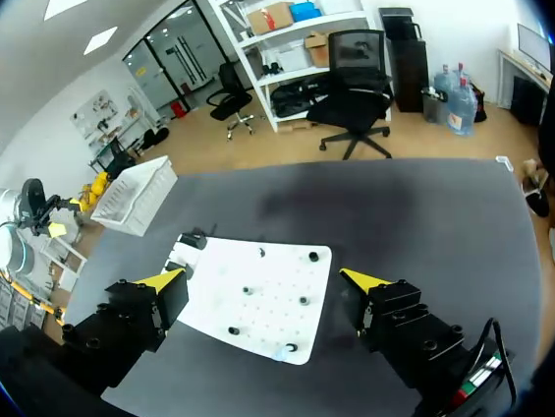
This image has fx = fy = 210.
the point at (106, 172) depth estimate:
2.3m
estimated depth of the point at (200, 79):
3.5m
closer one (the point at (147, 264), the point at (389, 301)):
the point at (389, 301)
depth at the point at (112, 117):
3.2m
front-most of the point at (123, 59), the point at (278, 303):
the point at (278, 303)
